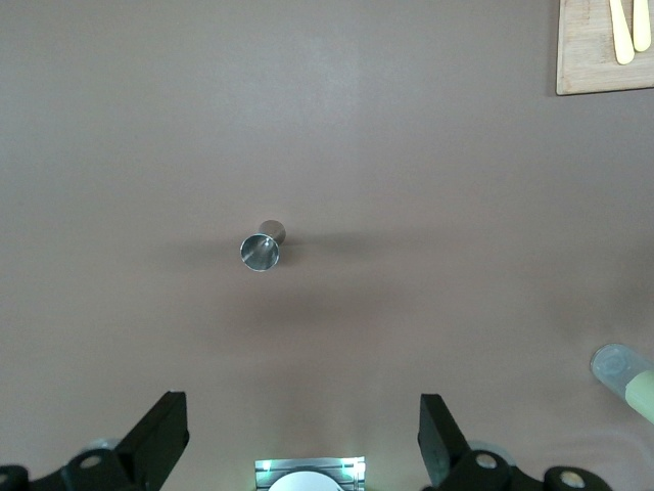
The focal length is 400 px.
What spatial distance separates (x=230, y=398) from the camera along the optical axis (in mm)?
672

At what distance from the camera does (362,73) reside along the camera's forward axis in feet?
1.792

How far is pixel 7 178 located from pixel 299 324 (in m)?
0.480

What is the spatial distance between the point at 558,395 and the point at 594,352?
0.097 metres

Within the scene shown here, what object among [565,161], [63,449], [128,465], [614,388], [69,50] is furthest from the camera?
[63,449]

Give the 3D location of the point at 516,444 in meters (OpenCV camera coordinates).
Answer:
(0.338, 0.354, 0.714)

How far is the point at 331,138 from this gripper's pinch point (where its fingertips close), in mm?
461

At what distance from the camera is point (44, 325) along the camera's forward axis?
2.058 feet

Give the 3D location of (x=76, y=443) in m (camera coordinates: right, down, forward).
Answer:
(-0.444, 0.338, 0.685)

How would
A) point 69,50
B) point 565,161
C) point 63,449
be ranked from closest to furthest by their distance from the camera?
point 69,50 → point 565,161 → point 63,449

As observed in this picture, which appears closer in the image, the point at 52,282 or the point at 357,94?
the point at 357,94

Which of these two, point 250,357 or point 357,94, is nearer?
point 357,94

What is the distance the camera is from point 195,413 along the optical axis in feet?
2.223

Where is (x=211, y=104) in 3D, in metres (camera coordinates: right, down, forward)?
(-0.167, -0.202, 0.551)

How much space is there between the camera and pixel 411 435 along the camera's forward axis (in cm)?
70.3

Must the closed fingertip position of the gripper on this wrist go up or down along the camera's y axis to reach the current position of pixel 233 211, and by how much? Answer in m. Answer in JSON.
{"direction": "up", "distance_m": 0.119}

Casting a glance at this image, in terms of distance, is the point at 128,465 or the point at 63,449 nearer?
the point at 128,465

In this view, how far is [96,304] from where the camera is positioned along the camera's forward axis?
62.1cm

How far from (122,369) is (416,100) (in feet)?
2.060

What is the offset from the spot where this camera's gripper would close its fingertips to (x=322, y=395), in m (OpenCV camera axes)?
(-0.004, 0.187, 0.512)

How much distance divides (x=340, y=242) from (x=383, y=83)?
0.236 meters

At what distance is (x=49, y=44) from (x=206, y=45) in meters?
0.209

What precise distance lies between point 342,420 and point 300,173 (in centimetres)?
43.0

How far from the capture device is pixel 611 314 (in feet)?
2.142

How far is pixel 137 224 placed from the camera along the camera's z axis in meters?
0.591

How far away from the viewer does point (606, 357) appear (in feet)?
2.147

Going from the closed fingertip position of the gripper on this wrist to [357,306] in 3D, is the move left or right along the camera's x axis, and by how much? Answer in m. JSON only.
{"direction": "right", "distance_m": 0.053}
